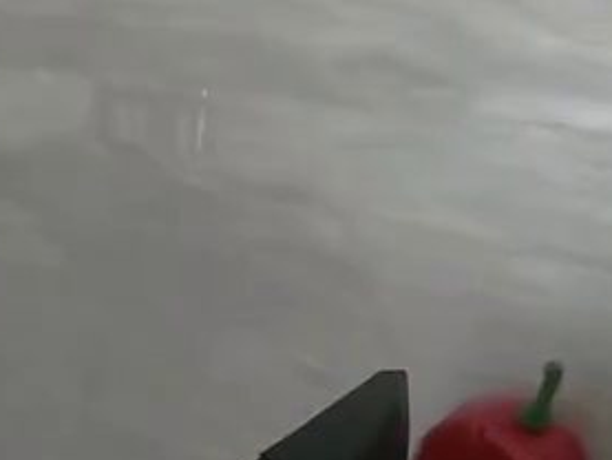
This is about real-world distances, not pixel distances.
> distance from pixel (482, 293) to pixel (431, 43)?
2.0in.
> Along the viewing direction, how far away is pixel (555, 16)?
5.2in.
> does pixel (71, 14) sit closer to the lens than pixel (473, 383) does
No.
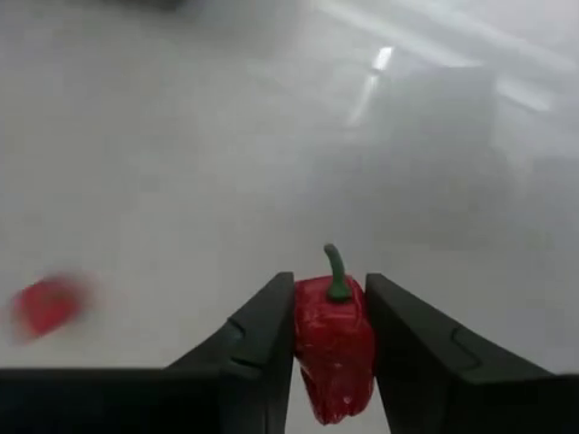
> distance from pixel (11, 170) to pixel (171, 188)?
3.7in.
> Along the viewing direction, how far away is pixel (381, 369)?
3.5in.
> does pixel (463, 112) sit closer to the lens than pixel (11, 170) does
Yes.
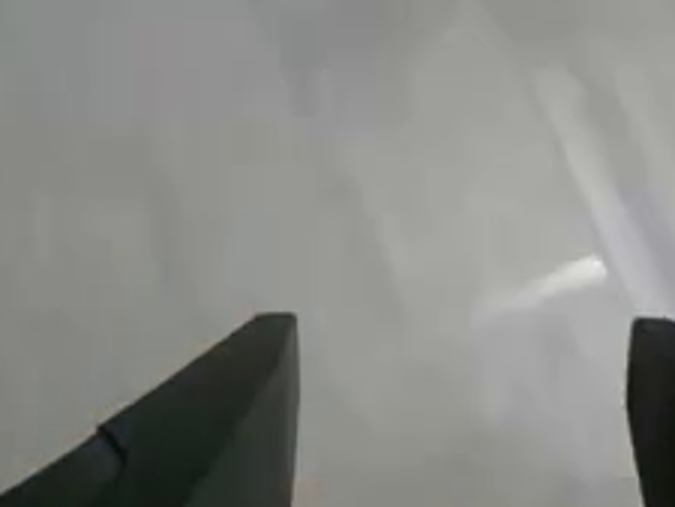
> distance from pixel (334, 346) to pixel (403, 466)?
1.9in.
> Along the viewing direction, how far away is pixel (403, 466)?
13.8in.
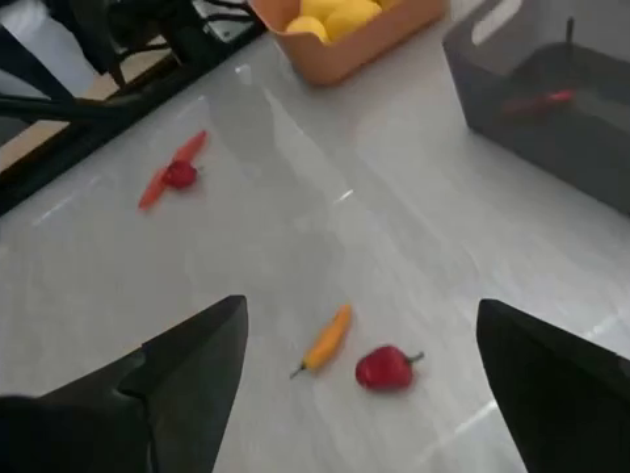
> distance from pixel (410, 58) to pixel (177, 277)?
12.8in.
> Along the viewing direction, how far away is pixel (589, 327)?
10.3in.
